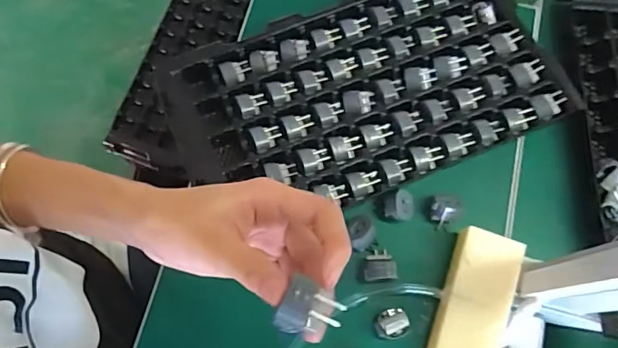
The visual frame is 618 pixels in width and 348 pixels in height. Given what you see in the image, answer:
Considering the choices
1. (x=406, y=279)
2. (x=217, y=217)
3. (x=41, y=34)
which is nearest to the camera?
(x=217, y=217)

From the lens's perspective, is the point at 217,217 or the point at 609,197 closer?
the point at 217,217

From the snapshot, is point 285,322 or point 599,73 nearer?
point 285,322

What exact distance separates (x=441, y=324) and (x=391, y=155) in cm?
15.4

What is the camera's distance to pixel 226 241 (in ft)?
0.83

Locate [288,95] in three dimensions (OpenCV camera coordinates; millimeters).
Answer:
(-21, -75, 477)

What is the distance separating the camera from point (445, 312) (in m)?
0.42

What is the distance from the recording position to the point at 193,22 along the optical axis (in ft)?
2.74

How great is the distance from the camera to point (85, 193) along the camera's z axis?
28.7cm

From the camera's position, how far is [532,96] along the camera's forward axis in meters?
0.49

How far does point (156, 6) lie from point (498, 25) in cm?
123.6

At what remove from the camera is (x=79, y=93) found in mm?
1406

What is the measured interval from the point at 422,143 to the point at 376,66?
0.09 meters

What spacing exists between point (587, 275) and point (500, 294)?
0.258 feet

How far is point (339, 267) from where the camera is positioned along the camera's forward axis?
0.23 metres

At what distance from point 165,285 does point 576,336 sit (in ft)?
1.29

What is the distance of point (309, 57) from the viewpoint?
48.7 cm

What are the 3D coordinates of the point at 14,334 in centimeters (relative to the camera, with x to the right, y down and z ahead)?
(-17.2, 9.4, 27.0)

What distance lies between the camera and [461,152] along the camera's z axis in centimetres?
47.2

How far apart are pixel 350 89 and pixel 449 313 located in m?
0.22

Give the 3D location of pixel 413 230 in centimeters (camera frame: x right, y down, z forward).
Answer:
(9.5, 5.3, 46.2)

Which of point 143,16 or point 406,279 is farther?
point 143,16

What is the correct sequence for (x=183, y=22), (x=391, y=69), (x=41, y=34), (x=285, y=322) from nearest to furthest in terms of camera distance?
1. (x=285, y=322)
2. (x=391, y=69)
3. (x=183, y=22)
4. (x=41, y=34)
